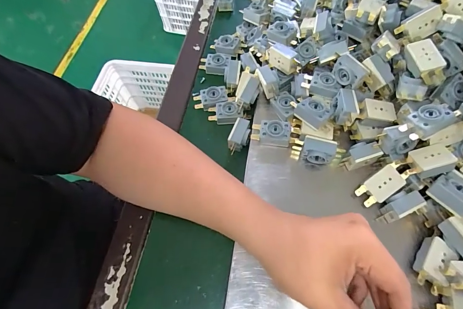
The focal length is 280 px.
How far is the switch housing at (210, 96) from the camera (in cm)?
39.5
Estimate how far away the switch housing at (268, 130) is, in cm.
34.5
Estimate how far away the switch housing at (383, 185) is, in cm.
30.8
